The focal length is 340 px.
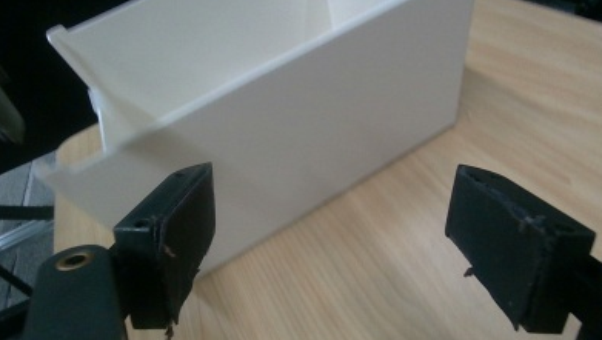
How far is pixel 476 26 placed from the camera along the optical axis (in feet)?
1.30

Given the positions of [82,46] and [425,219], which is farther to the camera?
[82,46]

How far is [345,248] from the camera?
26.1 centimetres

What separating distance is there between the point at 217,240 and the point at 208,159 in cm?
8.0

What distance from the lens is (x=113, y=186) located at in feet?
0.60

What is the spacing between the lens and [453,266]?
234mm

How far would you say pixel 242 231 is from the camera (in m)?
0.26

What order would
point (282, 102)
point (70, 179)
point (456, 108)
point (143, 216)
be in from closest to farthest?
point (143, 216), point (70, 179), point (282, 102), point (456, 108)

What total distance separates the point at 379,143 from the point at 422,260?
96mm

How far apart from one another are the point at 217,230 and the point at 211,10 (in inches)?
9.24

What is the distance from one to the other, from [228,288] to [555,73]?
36.1 centimetres

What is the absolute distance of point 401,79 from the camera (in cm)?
23.7

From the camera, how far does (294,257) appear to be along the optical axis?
0.27 meters

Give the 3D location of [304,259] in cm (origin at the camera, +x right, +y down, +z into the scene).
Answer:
(0.3, 7.0, 26.3)

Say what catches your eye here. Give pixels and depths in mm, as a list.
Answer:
- box wall (296, 131): 222 mm

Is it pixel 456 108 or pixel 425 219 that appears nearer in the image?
pixel 425 219

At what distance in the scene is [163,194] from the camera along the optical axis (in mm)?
78

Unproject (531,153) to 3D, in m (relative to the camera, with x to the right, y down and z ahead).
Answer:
(0.190, -0.014, 0.275)
